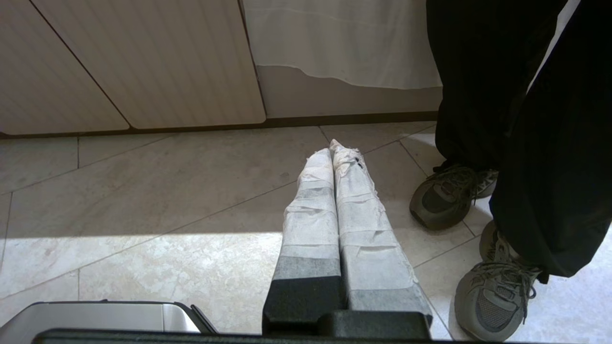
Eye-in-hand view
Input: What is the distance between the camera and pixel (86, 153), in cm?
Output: From where the picture was taken, pixel (86, 153) is about 98.3 centimeters away.
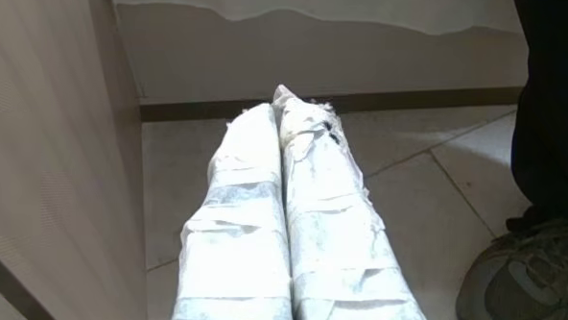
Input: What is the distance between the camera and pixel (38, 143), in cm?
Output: From where the picture was taken, pixel (38, 143) is about 38.5 centimeters away.
